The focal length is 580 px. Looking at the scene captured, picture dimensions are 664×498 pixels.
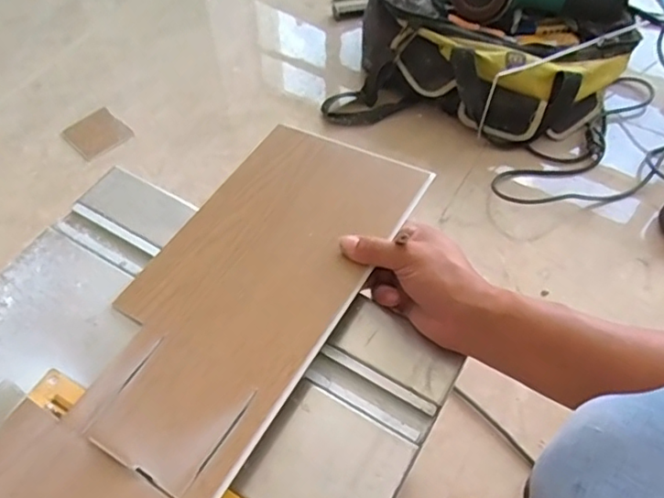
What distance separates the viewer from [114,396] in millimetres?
440

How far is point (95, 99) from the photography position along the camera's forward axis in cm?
102.2

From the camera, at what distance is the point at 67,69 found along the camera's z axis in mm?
1079

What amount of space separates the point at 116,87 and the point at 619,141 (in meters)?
0.900

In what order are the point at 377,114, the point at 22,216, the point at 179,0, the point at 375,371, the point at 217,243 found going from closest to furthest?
1. the point at 375,371
2. the point at 217,243
3. the point at 22,216
4. the point at 377,114
5. the point at 179,0

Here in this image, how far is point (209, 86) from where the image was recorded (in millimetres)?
1031

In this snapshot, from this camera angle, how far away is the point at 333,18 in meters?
1.138

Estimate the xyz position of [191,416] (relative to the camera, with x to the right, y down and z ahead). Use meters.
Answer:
(-0.103, 0.123, 0.423)

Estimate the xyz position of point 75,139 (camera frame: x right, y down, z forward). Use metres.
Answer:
(-0.429, -0.183, 0.963)

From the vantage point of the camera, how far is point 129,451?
0.410m

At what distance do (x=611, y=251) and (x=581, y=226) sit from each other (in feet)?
0.178

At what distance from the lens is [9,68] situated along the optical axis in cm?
110.4

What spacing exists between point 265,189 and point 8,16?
1.001m

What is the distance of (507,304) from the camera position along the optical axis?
427 mm

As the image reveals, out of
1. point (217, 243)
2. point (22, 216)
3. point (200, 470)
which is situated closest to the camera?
point (200, 470)

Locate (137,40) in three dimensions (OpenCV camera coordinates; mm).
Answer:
(-377, -405, 1118)

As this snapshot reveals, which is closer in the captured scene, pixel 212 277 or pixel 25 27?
pixel 212 277

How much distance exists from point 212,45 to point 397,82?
1.241 ft

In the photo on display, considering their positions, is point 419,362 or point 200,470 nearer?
point 200,470

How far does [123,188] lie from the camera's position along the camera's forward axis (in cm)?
56.9

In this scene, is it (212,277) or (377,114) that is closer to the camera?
(212,277)

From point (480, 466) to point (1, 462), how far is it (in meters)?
0.505

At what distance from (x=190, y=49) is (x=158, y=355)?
0.802 meters
